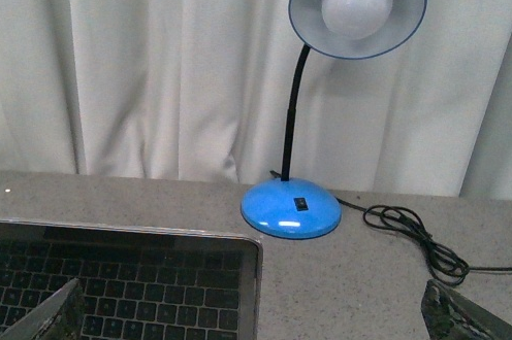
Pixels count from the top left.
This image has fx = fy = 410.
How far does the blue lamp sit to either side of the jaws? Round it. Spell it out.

Twelve centimetres right.

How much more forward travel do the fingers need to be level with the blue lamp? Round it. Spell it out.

Thirty-two centimetres.

